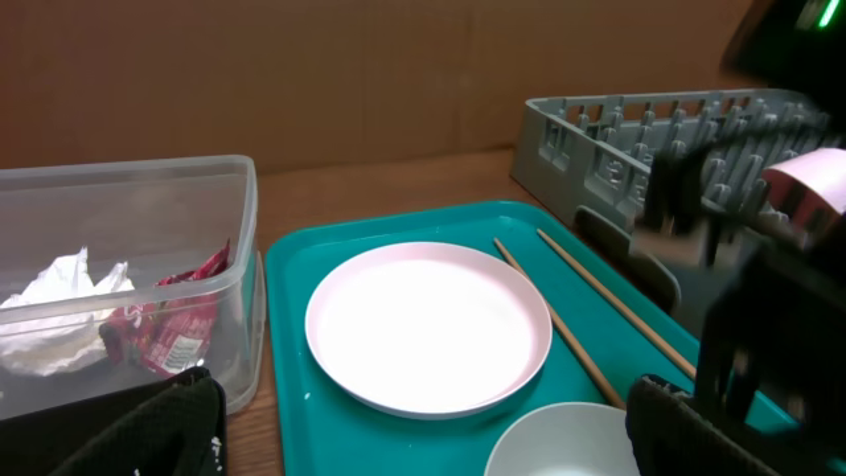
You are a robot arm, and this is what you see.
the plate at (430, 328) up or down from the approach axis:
down
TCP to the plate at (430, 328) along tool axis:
20.3 centimetres
